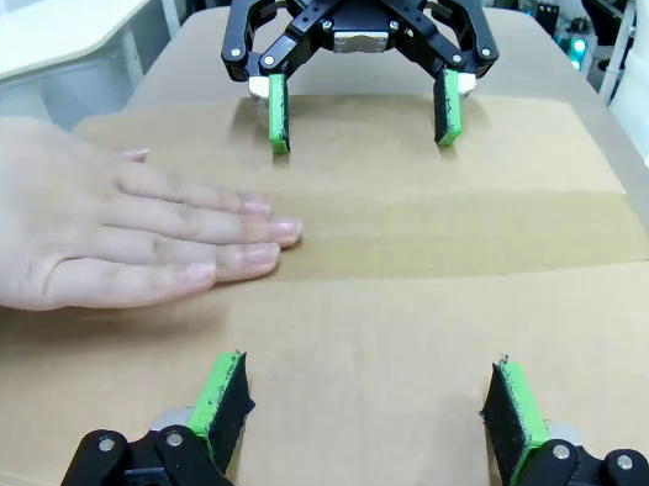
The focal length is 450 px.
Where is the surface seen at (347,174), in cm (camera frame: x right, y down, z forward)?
(1.2, -3.5, 22.7)

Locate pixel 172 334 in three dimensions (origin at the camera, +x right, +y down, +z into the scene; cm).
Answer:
(-6.1, 3.6, 17.0)

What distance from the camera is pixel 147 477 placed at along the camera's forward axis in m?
0.089

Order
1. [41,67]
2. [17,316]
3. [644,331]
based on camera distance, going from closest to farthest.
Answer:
[644,331], [17,316], [41,67]

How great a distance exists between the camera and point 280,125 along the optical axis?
0.219 metres

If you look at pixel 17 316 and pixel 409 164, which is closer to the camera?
pixel 17 316

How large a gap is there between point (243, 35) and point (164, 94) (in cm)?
33.4

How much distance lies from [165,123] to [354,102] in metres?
0.121

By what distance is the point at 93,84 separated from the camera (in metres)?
1.340

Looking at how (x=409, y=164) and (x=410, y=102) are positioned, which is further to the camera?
(x=410, y=102)

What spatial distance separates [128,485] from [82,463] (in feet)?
0.042

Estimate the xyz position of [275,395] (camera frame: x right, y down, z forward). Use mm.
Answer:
(-18, 54, 153)

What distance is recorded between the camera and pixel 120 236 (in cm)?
15.9

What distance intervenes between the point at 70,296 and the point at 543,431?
15.5cm

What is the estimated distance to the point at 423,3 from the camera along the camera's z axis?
0.229m

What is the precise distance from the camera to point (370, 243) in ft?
0.644

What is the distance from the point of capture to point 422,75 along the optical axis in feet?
1.632

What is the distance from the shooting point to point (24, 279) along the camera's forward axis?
133 millimetres

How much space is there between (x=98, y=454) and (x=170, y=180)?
12.4cm

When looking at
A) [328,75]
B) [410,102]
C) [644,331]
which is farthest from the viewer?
[328,75]

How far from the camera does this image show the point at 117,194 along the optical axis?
165mm

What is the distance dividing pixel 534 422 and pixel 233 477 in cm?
9.5

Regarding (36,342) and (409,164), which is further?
(409,164)
